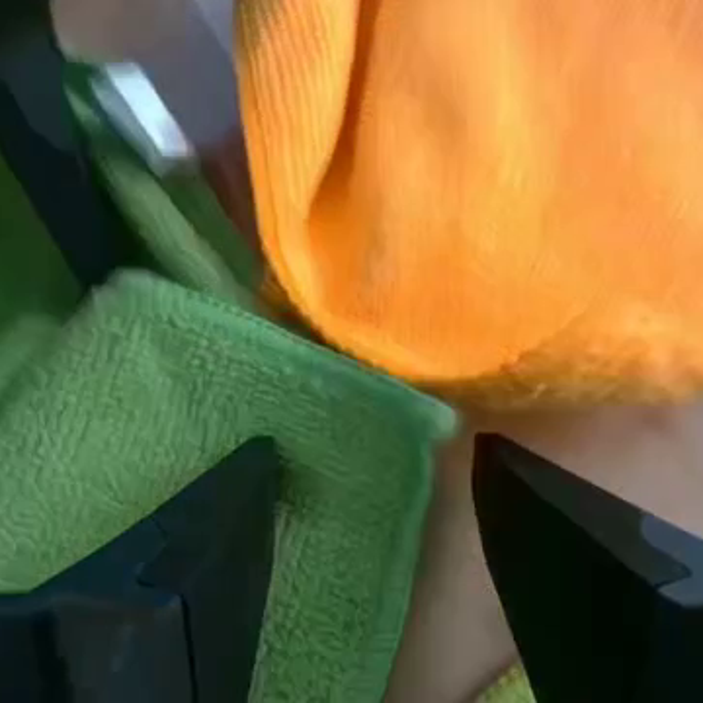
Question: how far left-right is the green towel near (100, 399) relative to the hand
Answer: 48 millimetres left

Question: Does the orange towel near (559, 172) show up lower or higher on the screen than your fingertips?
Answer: higher

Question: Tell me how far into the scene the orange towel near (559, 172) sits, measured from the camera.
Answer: 117 millimetres

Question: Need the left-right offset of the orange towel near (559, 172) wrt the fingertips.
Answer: 34 millimetres right

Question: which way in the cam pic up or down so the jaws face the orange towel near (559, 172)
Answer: up

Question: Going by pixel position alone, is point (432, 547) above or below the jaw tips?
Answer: below

